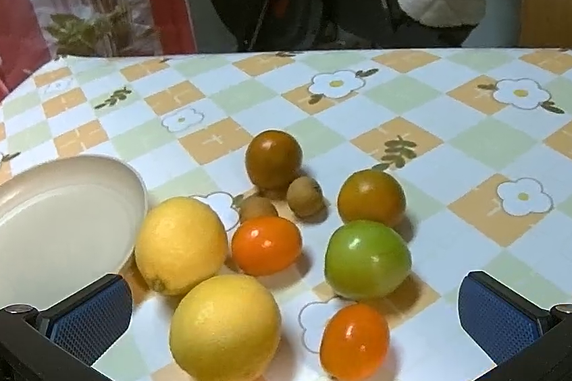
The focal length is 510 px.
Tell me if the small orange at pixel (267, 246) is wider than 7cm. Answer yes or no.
No.
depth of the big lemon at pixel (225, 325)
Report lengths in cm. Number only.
23.7
